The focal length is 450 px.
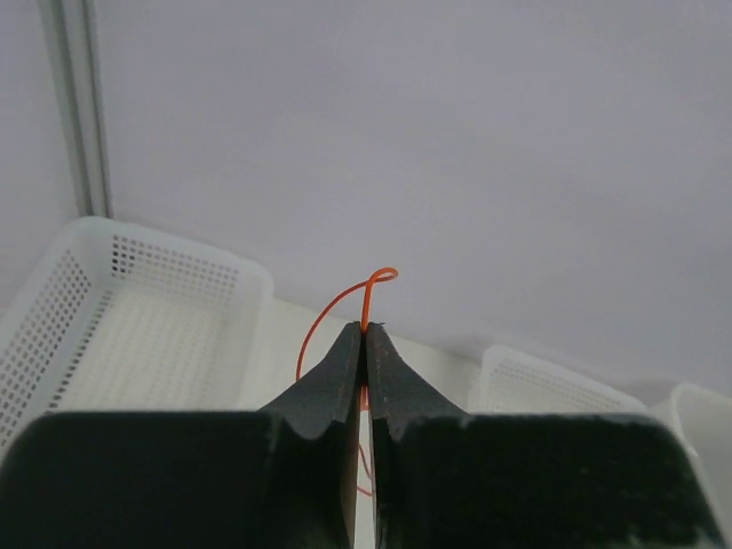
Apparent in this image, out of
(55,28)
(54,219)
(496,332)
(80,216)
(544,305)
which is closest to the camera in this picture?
(55,28)

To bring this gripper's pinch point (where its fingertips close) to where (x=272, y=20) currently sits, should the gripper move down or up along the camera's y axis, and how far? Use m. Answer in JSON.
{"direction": "up", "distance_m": 0.232}

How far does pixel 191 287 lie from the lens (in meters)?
0.64

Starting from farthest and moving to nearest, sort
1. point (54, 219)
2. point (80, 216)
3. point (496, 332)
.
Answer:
1. point (496, 332)
2. point (80, 216)
3. point (54, 219)

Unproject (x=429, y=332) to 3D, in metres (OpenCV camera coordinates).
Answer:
(0.101, 0.083, 0.743)

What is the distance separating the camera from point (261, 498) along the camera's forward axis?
3.0 centimetres

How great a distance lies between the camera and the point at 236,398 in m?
0.53

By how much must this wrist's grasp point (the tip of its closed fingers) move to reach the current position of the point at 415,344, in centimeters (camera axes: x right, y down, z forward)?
(8.4, 9.2, 62.8)

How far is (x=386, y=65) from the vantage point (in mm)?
386

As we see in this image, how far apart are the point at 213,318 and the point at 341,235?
23.9 centimetres

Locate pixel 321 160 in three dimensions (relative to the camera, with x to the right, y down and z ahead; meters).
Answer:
(-0.050, -0.129, 0.480)

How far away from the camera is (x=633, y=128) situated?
0.40m

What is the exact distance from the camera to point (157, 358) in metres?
0.60

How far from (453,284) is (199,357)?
14.46 inches

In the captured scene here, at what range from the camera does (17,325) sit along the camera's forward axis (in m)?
0.47

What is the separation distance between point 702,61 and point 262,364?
597 millimetres

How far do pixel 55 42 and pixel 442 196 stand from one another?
386mm

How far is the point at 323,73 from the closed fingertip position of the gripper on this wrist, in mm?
324

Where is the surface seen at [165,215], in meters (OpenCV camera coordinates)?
(-0.267, -0.087, 0.587)

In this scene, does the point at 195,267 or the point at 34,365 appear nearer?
the point at 34,365

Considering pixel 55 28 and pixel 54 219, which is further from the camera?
pixel 54 219

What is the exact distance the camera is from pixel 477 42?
0.36 metres

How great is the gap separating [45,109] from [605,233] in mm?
591

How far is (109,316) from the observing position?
605 mm

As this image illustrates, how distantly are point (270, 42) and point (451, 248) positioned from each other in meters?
0.31

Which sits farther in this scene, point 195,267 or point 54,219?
point 195,267

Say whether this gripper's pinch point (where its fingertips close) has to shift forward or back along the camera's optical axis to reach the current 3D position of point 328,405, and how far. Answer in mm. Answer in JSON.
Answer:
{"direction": "back", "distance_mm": 69}
